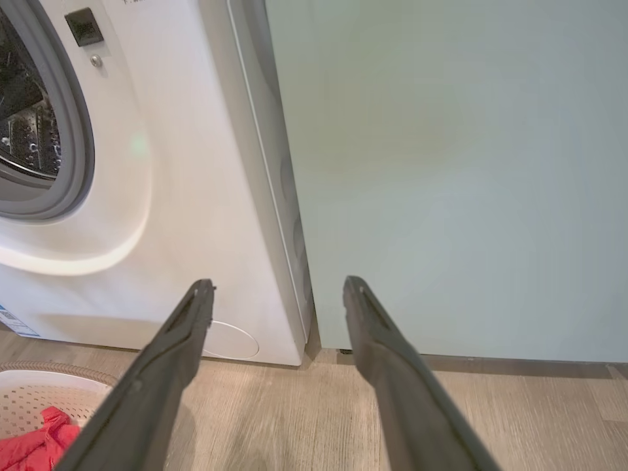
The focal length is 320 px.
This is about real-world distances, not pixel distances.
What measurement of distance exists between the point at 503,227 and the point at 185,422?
0.49 m

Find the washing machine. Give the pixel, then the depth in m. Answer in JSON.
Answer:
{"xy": [172, 196], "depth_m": 0.283}

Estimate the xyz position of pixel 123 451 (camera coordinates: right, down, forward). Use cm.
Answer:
(-3.2, 3.7, 5.0)

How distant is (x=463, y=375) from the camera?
0.50m

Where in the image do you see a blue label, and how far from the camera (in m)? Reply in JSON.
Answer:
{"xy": [4, 316], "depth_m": 0.533}

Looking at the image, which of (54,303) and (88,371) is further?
(54,303)

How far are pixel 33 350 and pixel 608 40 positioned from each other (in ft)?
2.94

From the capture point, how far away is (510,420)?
446mm

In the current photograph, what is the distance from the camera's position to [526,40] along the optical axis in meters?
0.19

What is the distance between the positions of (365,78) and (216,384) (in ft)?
1.62

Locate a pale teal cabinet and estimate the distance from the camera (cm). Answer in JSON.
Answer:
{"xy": [479, 163], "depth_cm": 24.5}

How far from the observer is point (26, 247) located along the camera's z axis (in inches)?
15.36

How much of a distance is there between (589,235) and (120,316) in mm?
566

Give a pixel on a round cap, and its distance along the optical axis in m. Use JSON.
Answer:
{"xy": [229, 340], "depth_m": 0.461}

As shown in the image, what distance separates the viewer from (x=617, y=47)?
7.51 inches

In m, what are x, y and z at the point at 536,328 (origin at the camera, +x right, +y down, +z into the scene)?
(0.242, 0.102, 0.374)

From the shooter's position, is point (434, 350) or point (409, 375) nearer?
point (409, 375)

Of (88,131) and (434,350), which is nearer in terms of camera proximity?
(88,131)

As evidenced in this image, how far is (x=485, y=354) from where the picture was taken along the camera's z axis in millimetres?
420

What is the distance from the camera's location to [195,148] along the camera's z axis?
0.25m

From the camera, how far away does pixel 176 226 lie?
30.9 cm
